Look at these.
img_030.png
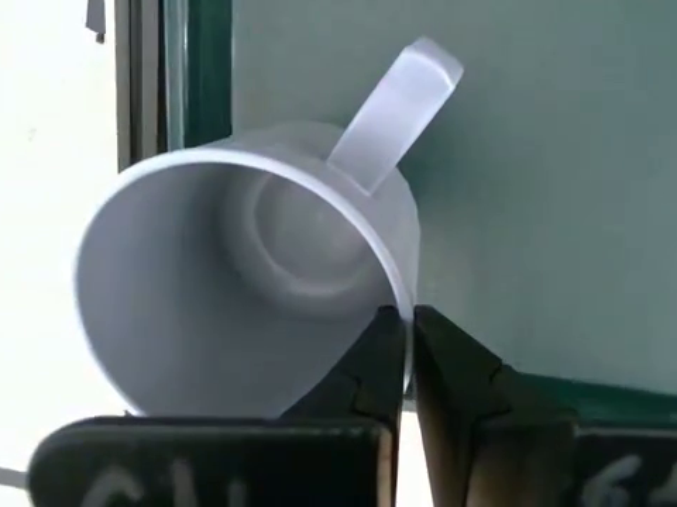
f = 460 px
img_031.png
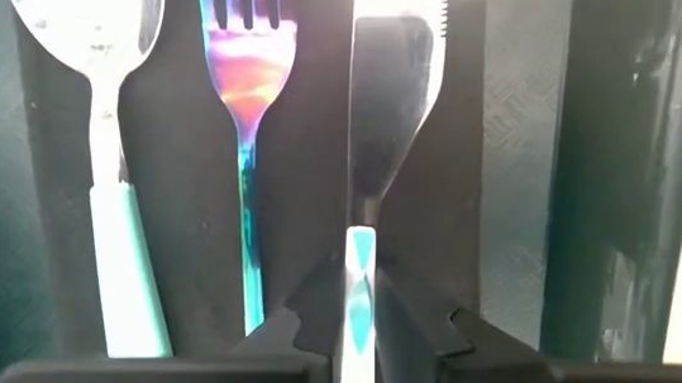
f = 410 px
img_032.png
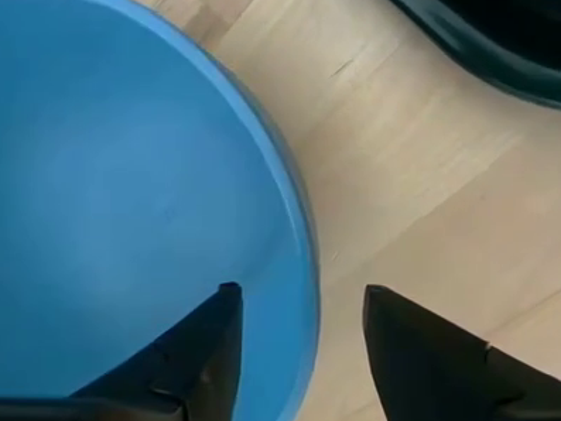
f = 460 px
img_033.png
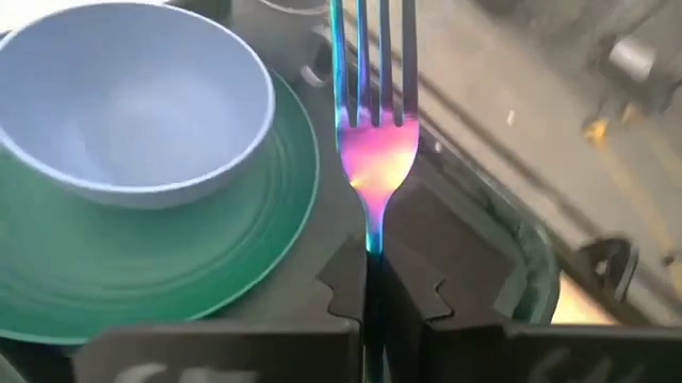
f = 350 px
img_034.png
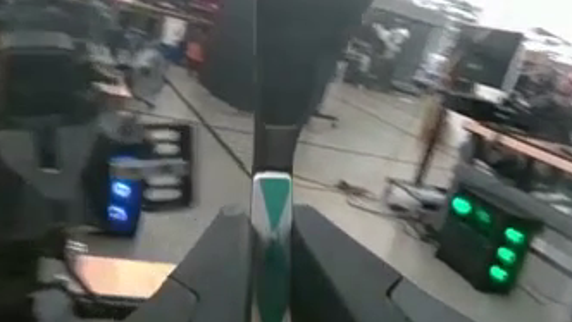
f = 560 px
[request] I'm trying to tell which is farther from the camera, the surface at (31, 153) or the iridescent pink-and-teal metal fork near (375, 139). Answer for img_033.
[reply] the surface at (31, 153)
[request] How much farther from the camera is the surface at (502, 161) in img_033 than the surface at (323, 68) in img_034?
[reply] 63.6 inches
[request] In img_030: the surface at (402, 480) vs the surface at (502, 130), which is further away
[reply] the surface at (402, 480)
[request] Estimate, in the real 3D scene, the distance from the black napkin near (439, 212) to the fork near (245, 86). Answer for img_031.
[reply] 2.5 inches
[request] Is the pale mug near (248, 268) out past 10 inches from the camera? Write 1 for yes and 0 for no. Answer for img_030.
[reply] 0
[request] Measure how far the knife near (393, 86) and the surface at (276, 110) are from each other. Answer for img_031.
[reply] 1.2 inches
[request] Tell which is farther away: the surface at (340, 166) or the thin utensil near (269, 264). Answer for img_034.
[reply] the surface at (340, 166)
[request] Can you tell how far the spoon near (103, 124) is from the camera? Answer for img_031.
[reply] 4.2 inches
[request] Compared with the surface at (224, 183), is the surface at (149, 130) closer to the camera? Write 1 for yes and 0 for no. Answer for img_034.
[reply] 1
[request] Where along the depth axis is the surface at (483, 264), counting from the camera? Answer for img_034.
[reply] 135.1 inches
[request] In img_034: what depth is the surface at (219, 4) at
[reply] 197.4 inches
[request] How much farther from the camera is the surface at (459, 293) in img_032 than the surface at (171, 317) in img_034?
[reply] 3.7 inches
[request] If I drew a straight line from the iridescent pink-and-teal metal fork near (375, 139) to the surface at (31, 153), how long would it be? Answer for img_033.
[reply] 7.6 inches
